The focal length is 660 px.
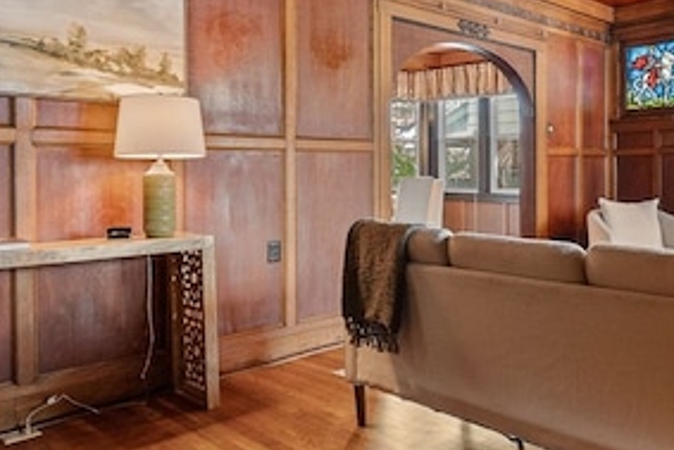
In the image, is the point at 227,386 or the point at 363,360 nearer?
the point at 363,360

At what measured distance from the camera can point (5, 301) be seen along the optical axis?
352cm

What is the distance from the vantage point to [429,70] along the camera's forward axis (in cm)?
789

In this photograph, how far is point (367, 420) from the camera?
3162 mm

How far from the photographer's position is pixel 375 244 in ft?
9.38

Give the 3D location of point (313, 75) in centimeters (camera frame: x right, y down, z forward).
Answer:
(-11, -97, 438)

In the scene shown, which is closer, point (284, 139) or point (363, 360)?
point (363, 360)

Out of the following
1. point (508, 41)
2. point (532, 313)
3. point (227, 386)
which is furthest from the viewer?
point (508, 41)

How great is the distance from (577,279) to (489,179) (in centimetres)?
569

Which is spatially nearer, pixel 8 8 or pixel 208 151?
pixel 8 8

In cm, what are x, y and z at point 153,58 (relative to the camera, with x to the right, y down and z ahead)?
(-89, -87, 375)

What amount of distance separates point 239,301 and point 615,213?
121 inches

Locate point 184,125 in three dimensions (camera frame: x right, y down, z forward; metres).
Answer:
(-0.68, -0.49, 3.43)

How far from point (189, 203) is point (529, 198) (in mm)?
3207

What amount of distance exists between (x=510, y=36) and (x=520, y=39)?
5.2 inches

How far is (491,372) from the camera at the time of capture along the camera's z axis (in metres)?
2.38

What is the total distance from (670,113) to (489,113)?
2198 mm

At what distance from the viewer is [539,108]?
18.9ft

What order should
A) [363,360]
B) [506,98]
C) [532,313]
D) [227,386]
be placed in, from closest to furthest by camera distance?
[532,313]
[363,360]
[227,386]
[506,98]

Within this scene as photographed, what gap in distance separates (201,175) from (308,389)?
4.39 feet

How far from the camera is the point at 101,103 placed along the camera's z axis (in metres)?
3.68

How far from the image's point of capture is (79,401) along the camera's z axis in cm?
366

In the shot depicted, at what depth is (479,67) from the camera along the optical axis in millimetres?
7179
